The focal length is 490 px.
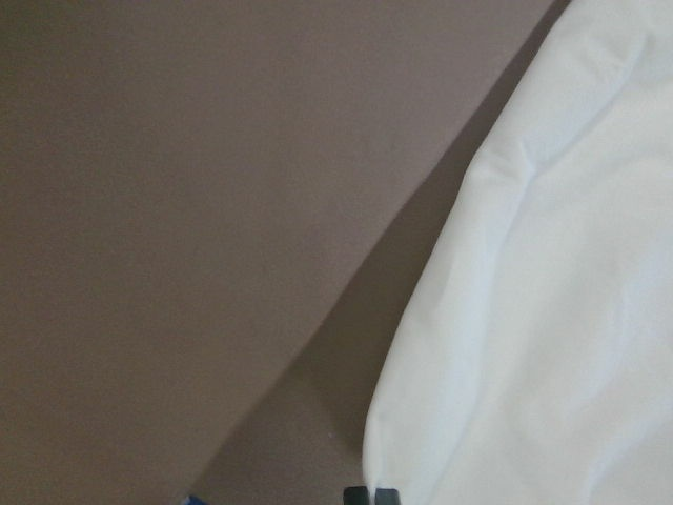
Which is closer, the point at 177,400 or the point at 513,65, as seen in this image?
the point at 177,400

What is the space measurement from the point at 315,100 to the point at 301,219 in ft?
0.168

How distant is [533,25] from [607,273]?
129 millimetres

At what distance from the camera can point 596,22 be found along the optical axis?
0.249 metres

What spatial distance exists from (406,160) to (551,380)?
0.412ft

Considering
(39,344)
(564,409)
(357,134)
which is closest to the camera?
(39,344)

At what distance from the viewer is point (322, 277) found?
0.207m

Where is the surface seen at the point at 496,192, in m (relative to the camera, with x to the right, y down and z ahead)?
(0.073, -0.029, 0.224)

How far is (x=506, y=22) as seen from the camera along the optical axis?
0.779 ft

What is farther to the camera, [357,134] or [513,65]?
[513,65]

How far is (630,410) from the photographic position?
0.832ft

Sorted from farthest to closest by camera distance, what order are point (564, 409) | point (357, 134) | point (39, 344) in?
point (564, 409) > point (357, 134) > point (39, 344)

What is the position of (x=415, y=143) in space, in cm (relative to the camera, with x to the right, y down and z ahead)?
(3.6, -5.1, 22.2)

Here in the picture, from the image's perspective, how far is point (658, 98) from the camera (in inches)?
10.17

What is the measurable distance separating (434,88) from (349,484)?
180 millimetres

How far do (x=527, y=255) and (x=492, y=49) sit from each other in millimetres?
100

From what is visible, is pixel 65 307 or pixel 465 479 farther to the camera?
pixel 465 479

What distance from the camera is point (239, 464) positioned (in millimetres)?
196

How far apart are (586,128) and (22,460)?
0.927ft

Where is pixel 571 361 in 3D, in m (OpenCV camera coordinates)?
(0.114, 0.052, 0.238)

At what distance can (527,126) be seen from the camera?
0.232 metres

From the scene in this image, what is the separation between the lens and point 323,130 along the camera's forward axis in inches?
8.23

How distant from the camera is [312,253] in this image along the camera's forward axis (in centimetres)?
20.6
